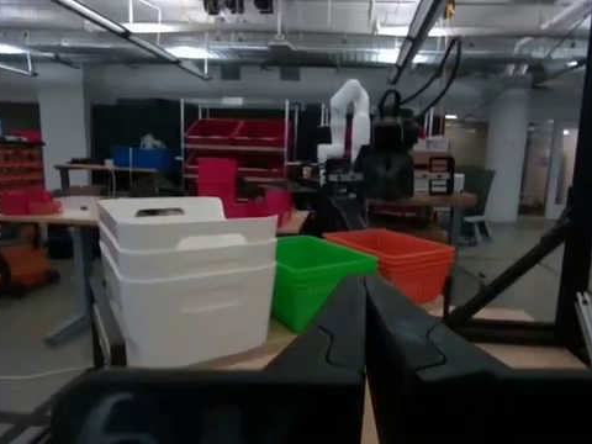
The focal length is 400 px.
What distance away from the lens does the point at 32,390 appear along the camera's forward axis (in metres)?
2.023

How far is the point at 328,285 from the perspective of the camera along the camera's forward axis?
42.0 centimetres

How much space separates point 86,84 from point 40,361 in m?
4.066

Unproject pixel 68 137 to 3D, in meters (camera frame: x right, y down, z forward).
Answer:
(-2.833, -1.058, 5.235)

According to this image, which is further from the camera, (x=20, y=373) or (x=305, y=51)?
(x=305, y=51)

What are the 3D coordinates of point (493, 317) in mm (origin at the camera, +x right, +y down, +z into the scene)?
(422, 204, 814)

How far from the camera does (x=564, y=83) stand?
5.117 metres

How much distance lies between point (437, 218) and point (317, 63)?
323.5 cm

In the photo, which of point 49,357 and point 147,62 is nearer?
point 49,357

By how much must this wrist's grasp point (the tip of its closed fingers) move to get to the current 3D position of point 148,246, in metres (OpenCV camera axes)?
(-0.133, -0.001, 0.212)

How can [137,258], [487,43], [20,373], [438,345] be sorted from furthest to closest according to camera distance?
[487,43], [20,373], [137,258], [438,345]

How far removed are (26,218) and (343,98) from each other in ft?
6.400

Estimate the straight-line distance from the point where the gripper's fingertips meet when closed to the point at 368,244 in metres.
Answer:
0.498

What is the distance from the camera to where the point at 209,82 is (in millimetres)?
5199

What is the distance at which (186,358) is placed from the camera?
14.17 inches

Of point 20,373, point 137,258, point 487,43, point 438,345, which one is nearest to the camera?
point 438,345

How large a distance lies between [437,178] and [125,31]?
4.923 m

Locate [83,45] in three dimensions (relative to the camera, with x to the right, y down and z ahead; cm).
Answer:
(-254.8, -213.3, 502.3)

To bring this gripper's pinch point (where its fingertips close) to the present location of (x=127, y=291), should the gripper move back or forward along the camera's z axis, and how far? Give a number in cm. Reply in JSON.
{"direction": "forward", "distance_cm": 22.6}

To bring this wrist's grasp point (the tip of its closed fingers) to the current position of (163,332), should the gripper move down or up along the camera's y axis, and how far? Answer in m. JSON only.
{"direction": "down", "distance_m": 0.073}

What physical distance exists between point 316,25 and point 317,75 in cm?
74.1

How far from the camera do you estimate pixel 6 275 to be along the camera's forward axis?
3.233 m

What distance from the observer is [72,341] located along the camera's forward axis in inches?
100.33

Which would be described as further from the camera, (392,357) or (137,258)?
(137,258)

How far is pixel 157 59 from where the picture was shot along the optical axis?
5154mm

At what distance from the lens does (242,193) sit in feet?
8.582

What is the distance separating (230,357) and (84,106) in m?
5.704
